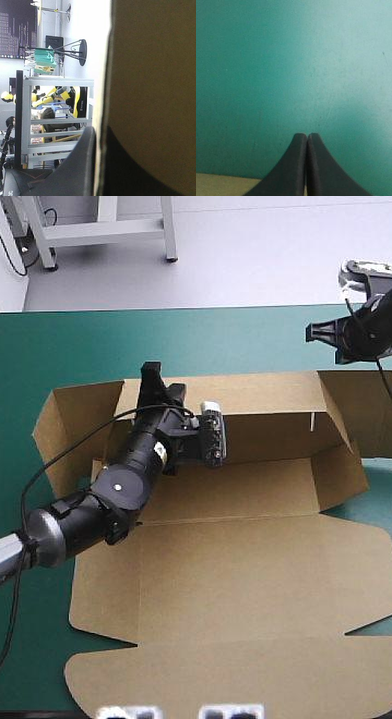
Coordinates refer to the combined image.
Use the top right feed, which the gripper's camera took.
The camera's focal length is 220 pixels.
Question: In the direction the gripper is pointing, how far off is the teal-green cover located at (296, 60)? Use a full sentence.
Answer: The teal-green cover located at (296, 60) lies ahead of the gripper tips, along the gripper axis, by 18.9 centimeters.

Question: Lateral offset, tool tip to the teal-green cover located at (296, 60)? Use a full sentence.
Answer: The arm's lateral step to align the jaws with the teal-green cover located at (296, 60) is 1.2 centimeters to the left.

